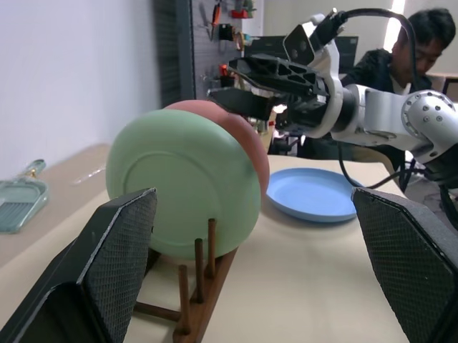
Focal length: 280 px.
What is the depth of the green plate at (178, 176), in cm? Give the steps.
Real size: about 17.6 cm
Endpoints: (133, 121), (236, 246)
Size in pixels = sqrt((236 - 133)^2 + (246 - 121)^2) = 162 px
Depth = focal length * real size / size in pixels = 280 * 17.6 / 162 = 30.4 cm
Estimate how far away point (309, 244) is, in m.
0.411
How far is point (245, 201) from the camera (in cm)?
29.3
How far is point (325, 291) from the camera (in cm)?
32.8
